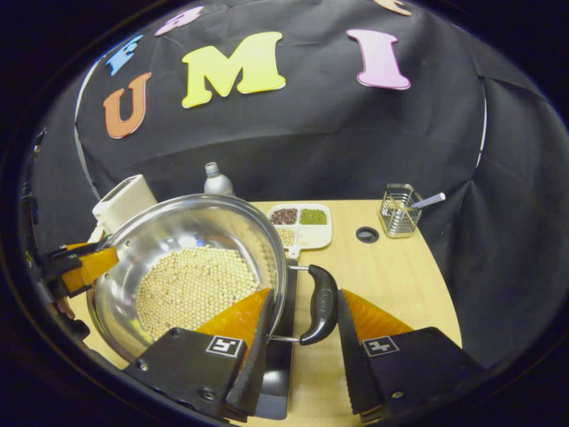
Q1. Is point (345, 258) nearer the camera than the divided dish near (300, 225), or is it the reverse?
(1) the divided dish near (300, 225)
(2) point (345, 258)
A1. (2)

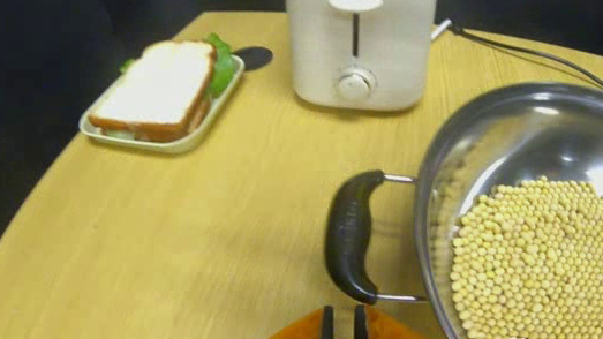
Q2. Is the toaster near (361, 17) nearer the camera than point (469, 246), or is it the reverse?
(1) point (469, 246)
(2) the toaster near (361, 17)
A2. (1)

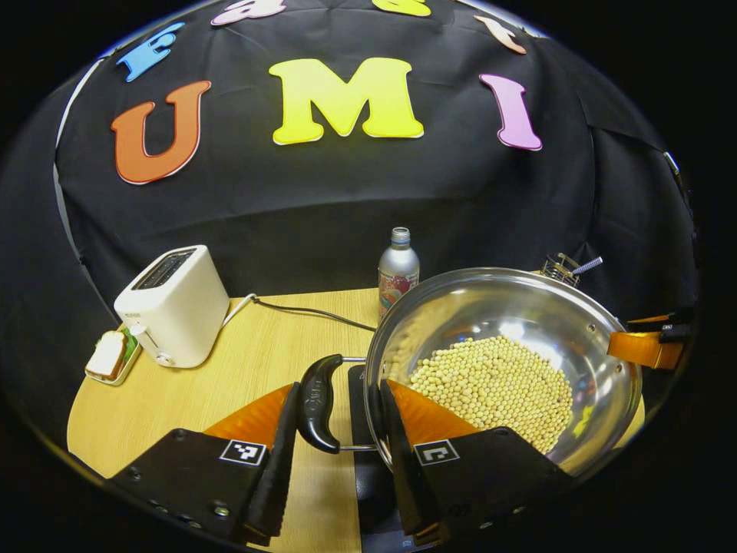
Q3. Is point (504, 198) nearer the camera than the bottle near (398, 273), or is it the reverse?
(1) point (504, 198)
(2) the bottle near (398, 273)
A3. (2)

